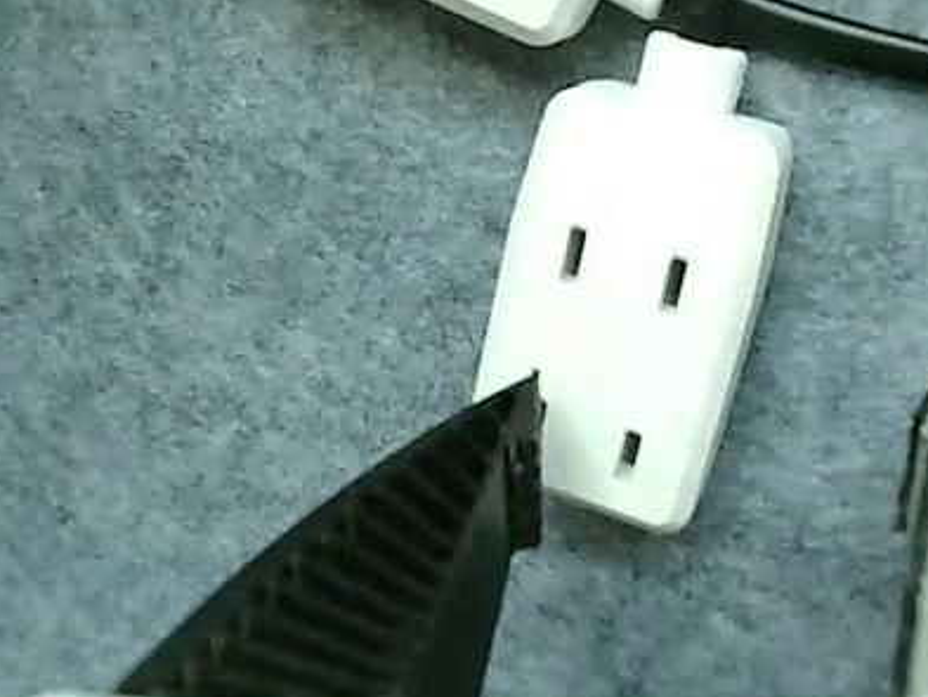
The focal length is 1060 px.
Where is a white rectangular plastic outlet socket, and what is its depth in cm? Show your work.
Location: (645, 287)
Opposite edges: (572, 500), (694, 43)
Size in pixels = √((694 − 572)² + (500 − 43)²) = 473 px
Physical size ≈ 6.0 cm
Depth = focal length × physical size / size in pixels = 1060 × 6.0 / 473 = 13.4 cm
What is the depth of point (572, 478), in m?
0.138
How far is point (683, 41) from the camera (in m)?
0.127
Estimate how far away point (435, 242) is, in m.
0.151
